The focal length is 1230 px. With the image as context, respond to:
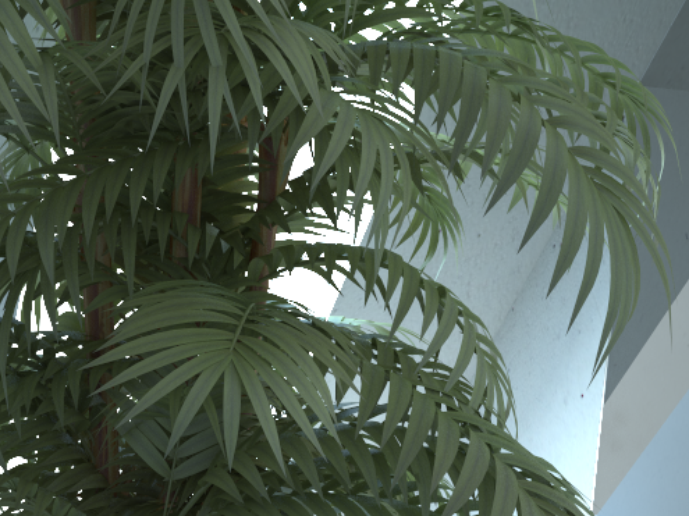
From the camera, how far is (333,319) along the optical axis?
1.40m

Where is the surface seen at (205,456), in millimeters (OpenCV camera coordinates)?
(-125, 179, 1099)

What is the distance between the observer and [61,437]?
1.16 metres

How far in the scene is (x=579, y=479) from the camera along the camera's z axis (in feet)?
8.36

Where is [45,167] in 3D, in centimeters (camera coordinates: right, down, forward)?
(-26, -8, 105)

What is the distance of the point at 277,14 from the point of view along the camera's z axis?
3.64ft

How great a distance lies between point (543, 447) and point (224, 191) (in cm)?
166

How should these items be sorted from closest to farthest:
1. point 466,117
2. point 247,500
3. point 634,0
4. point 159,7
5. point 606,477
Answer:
point 159,7 < point 466,117 < point 247,500 < point 634,0 < point 606,477

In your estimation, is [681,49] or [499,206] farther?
[499,206]

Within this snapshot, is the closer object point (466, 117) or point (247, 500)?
point (466, 117)

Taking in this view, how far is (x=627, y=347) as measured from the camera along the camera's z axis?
95.9 inches

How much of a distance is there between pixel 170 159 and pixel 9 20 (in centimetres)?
26

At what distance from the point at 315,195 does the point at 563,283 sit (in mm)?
1640

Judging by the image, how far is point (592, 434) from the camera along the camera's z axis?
2.52 meters

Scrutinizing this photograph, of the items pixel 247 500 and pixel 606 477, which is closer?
pixel 247 500

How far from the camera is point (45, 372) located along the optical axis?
3.58 feet

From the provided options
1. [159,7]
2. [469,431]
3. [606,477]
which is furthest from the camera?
[606,477]

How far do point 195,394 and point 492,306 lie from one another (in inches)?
81.4

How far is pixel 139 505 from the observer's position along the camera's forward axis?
1.20 meters

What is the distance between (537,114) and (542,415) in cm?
189

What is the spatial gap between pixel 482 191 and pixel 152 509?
1.51m

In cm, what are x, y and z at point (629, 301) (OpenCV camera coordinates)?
(19, 3, 83)

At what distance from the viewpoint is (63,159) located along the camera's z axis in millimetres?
1077
